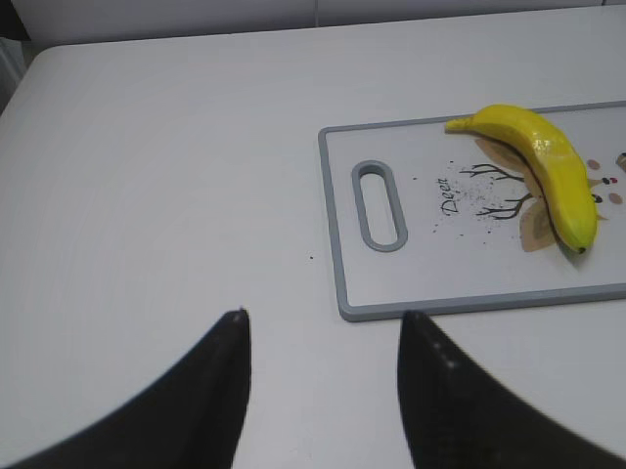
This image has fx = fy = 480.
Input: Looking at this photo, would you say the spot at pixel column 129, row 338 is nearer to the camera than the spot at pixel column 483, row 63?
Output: Yes.
